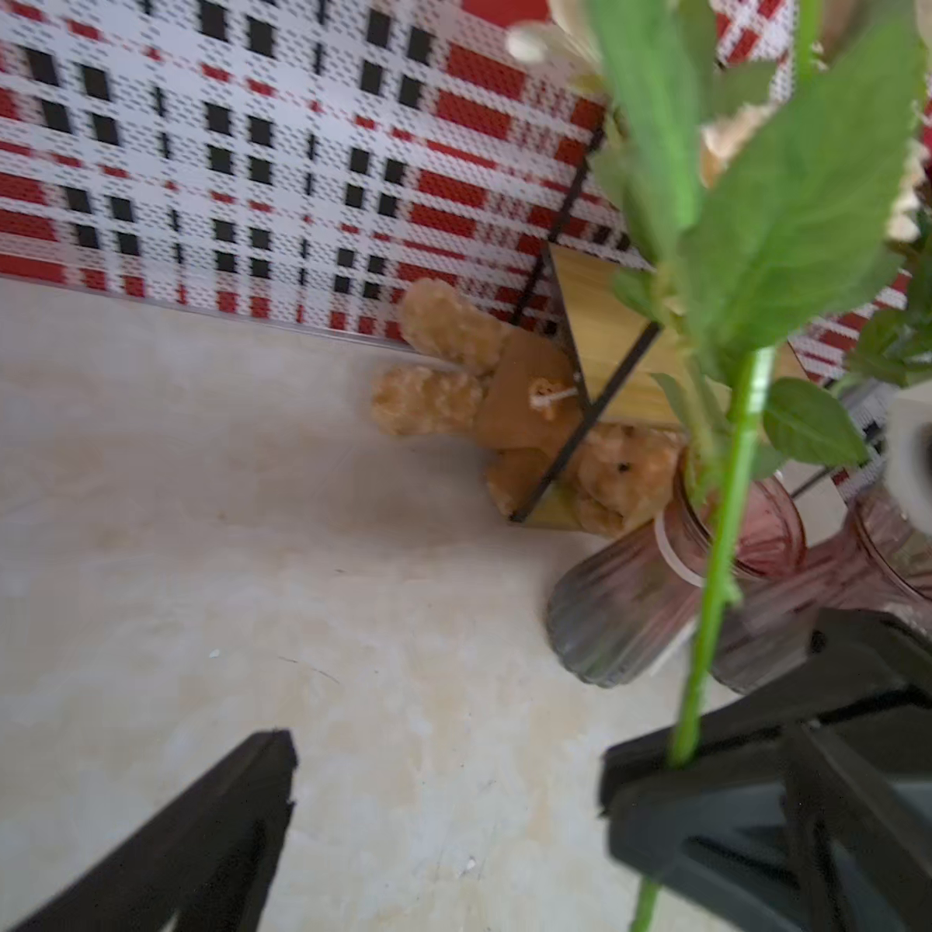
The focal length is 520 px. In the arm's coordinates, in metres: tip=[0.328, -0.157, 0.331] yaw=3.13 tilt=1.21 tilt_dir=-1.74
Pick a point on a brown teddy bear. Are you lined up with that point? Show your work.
Brown teddy bear: at (508, 402)
Where the gripper would land if it went straight down: (330, 885)
Gap right in the picture ≈ 0.069 m
Gap up in the picture ≈ 0.336 m
Picture right, in the arm's axes = (cos(yaw), sin(yaw)) = (cos(3.13), sin(3.13)) = (-1.000, 0.012)
Picture up, in the arm's axes = (-sin(yaw), cos(yaw)) = (-0.012, -1.000)
Move = gap right · picture right + gap up · picture up = 0.069 · (-1.000, 0.012) + 0.336 · (-0.012, -1.000) = (-0.073, -0.335) m
Goal = tip + move = (0.328, -0.157) + (-0.073, -0.335) = (0.255, -0.492) m
Length of the move = √((-0.073)² + (-0.335)²) = 0.343 m
Lined up (within 0.02 m)? 0.343 ≥ 0.02, so no
